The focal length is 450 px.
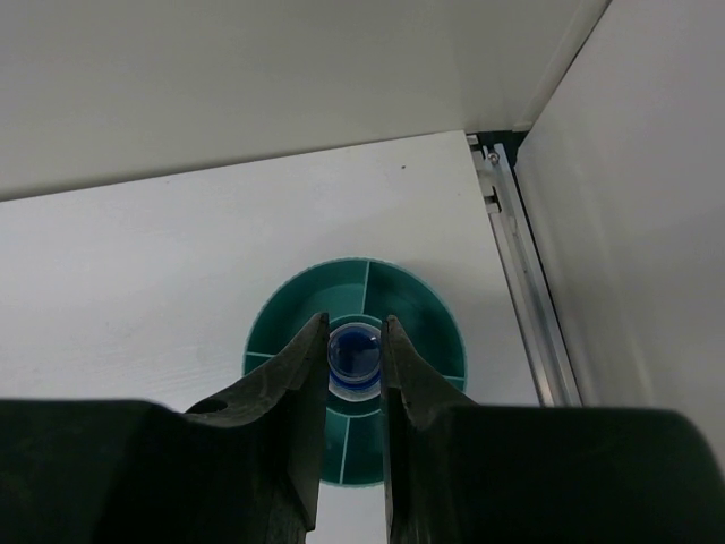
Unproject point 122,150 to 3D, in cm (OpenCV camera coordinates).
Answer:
(-21.0, -10.0, 37.1)

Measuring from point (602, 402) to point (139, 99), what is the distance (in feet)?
1.489

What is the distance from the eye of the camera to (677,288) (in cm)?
28.5

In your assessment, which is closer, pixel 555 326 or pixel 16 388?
pixel 16 388

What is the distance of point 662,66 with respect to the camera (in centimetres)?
26.3

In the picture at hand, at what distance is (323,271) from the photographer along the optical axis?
31.7 cm

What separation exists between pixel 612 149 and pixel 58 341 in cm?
47.5

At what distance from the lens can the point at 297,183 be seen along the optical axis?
0.426 meters

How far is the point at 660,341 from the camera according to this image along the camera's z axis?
311 millimetres

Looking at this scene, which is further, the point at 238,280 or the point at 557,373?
the point at 557,373

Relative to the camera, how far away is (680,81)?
0.252 meters

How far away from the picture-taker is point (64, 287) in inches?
15.40

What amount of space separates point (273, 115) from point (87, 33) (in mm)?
139

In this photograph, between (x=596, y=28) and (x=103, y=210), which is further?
(x=103, y=210)

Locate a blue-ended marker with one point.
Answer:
(355,354)

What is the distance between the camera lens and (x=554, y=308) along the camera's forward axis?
0.462 meters

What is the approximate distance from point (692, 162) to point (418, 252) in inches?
8.62

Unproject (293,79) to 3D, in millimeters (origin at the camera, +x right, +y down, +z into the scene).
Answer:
(-58, -138, 325)
